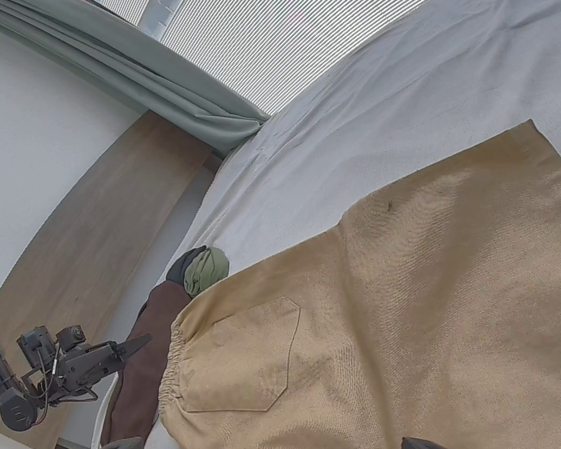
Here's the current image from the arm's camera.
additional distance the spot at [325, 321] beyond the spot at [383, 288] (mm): 41
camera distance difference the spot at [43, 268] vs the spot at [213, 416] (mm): 553
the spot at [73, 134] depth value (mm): 1081
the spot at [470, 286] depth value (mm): 163
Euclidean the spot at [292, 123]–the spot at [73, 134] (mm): 954
